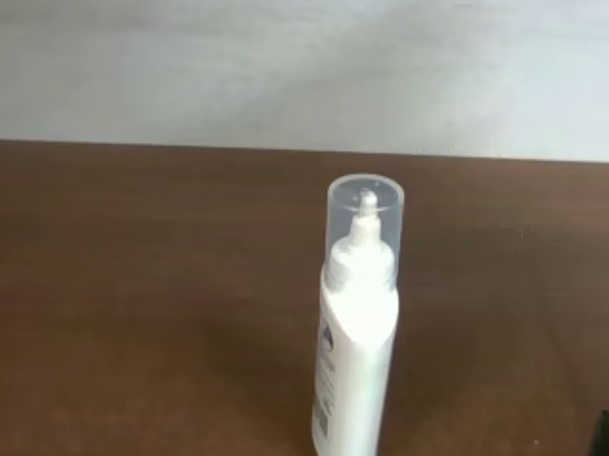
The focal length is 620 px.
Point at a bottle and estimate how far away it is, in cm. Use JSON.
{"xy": [359, 299], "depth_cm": 24.5}
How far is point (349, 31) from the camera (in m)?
0.57
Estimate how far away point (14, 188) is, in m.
0.53
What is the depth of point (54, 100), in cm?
60.4
